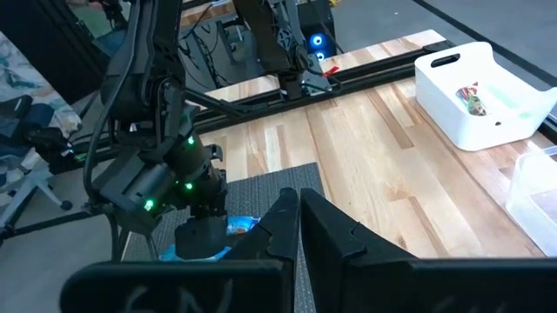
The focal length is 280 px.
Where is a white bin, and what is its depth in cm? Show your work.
Pixel: (476, 133)
Opposite edges: (417, 59), (532, 134)
Apparent size = √((532 - 417)² + (134 - 59)²) = 137 px
True size ≈ 22.2 cm
Depth = focal length × true size / apparent size = 280 × 22.2 / 137 = 45.4 cm
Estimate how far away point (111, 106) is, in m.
0.28
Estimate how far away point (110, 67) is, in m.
0.29
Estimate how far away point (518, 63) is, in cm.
182.7
